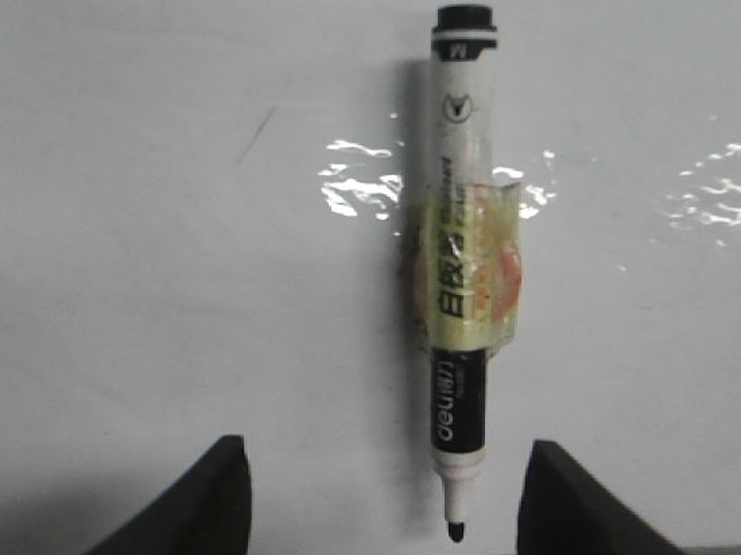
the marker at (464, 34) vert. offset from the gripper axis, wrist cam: Up: 7.4 cm.
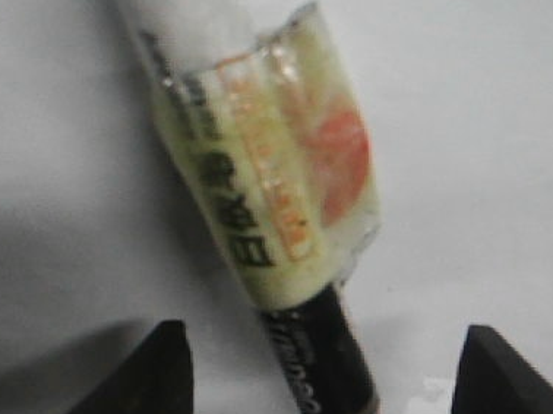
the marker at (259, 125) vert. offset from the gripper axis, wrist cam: Up: 4.3 cm.
